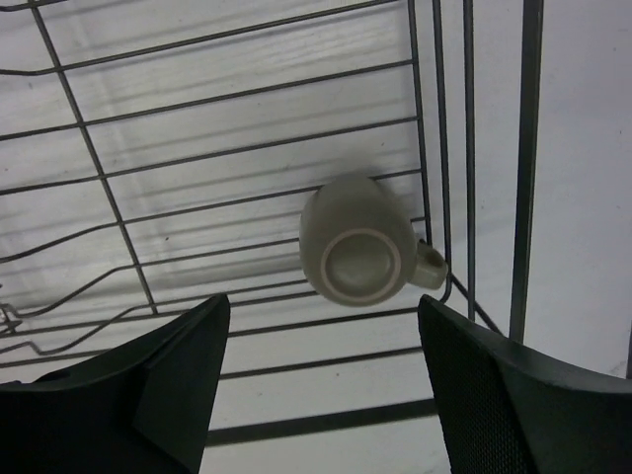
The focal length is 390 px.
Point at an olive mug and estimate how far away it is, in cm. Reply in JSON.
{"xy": [360, 246], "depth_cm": 18.7}
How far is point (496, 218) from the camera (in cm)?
26.4
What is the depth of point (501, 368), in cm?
7.5
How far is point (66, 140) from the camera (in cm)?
24.5
